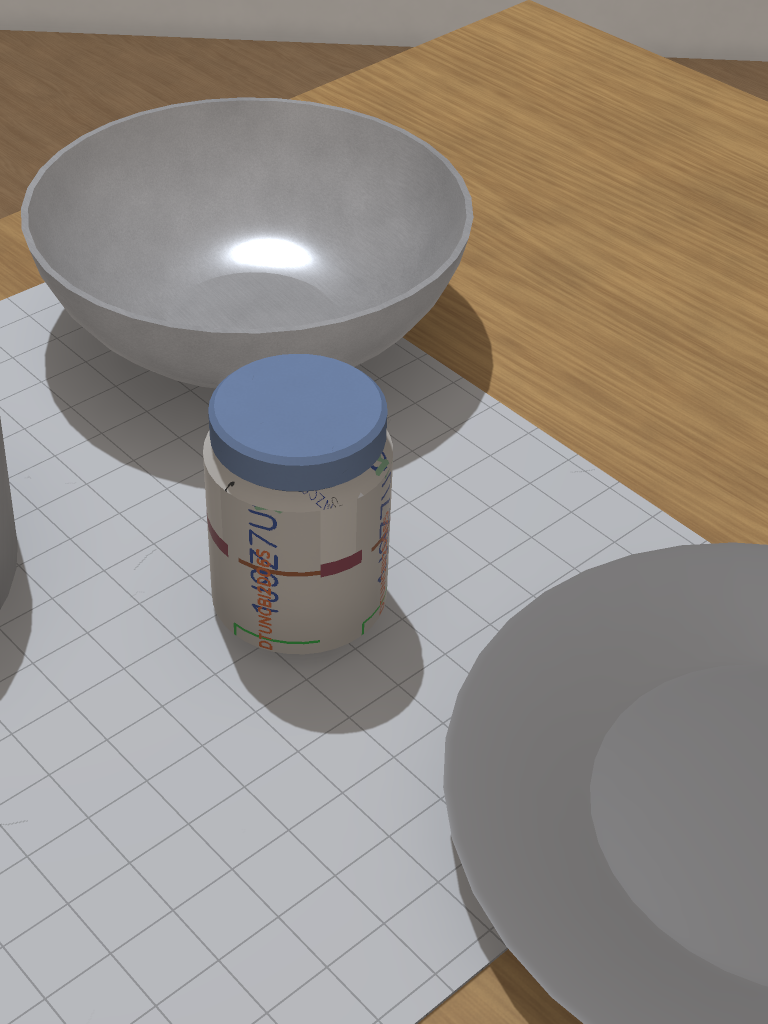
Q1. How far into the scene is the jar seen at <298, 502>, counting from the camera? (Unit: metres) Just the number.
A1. 0.511

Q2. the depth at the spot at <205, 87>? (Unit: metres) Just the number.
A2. 2.724

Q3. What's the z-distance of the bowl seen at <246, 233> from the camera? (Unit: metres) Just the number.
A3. 0.755

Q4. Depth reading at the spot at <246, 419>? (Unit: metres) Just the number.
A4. 0.515

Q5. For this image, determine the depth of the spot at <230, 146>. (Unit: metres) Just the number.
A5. 0.752

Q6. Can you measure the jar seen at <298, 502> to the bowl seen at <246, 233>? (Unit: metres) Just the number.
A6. 0.280

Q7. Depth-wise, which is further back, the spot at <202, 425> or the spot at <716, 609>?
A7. spot at <202, 425>

